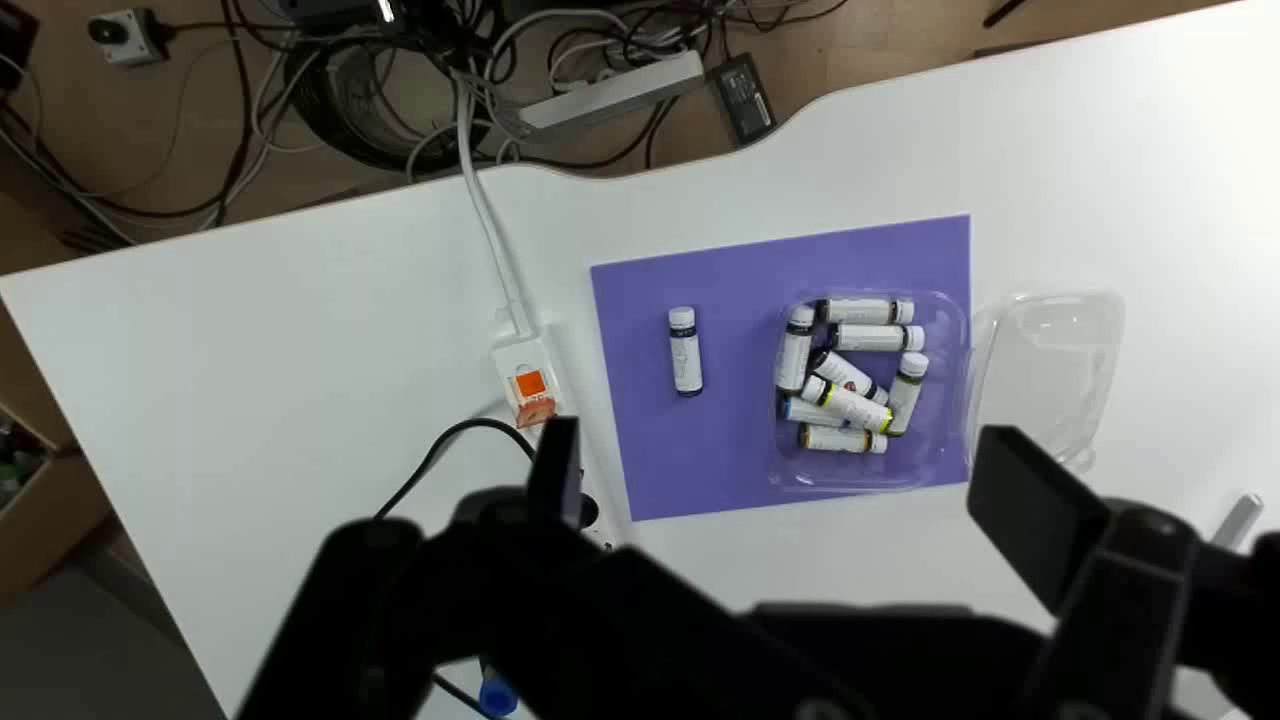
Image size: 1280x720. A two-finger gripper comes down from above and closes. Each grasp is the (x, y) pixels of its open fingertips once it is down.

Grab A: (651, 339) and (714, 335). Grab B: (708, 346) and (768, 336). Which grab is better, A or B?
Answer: A

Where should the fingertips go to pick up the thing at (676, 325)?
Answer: [[660, 352], [708, 346]]

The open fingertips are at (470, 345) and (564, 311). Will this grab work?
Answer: Yes

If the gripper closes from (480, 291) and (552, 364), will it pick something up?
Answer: No

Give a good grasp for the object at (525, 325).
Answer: [[476, 347], [568, 327]]

